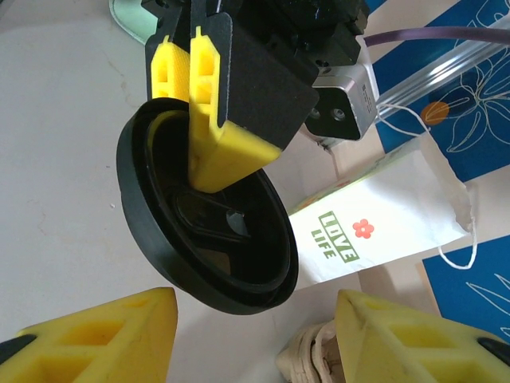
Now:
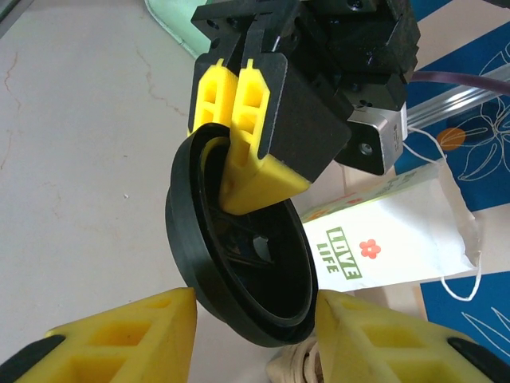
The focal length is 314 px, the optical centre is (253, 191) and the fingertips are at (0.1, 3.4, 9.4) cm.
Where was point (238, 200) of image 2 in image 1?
[207, 176]
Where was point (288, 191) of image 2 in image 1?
[258, 161]
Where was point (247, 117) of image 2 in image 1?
[203, 88]
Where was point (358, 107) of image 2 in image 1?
[324, 71]
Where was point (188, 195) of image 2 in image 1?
[132, 171]
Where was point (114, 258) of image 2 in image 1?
[107, 269]
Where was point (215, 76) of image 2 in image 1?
[164, 55]
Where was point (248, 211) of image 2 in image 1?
[221, 188]
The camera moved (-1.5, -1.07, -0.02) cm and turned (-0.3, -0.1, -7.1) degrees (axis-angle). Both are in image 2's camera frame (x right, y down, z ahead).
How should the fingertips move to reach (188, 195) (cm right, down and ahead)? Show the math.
In image 1: (132, 171)
Lens distortion: small
With the camera's turn undone = (132, 171) rotated by (0.3, 0.1, 7.1) degrees = (136, 155)
Shift in x = 136 - 188 = -52 px
Pixels from centre = 136 - 253 = -117 px
Depth = (focal length * move right - pixels from centre * move ahead) / shift = (314 * (-1.5) - (-117) * (-0.02)) / (-52) = (-471 - 2.34) / (-52) = -473.34 / (-52) = 9.1 cm
Right of the camera = (x - centre x) * depth / focal length = (188 - 253) * 9.1 / 314 = -1.9 cm
Down from the camera = (y - centre y) * depth / focal length = (195 - 191) * 9.1 / 314 = 0.1 cm
From the fingertips = (right, down, depth) - fingertips = (-1.9, 0.1, 9.1) - (0.1, 3.4, 9.4) = (-2.0, -3.3, -0.3) cm
If I closed now, would that point be between the fingertips? no
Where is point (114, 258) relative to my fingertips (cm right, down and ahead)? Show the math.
In image 1: (107, 269)
Lens distortion: small, but the point shifts too little to triangulate reliably
Depth by eye ~ 31.4 cm
Right of the camera = (x - centre x) * depth / focal length = (114 - 253) * 31.4 / 314 = -13.9 cm
Down from the camera = (y - centre y) * depth / focal length = (258 - 191) * 31.4 / 314 = 6.7 cm
From the fingertips = (right, down, depth) - fingertips = (-13.9, 6.7, 31.4) - (0.1, 3.4, 9.4) = (-14.0, 3.3, 22.0) cm
If I closed now, would that point be between the fingertips? no
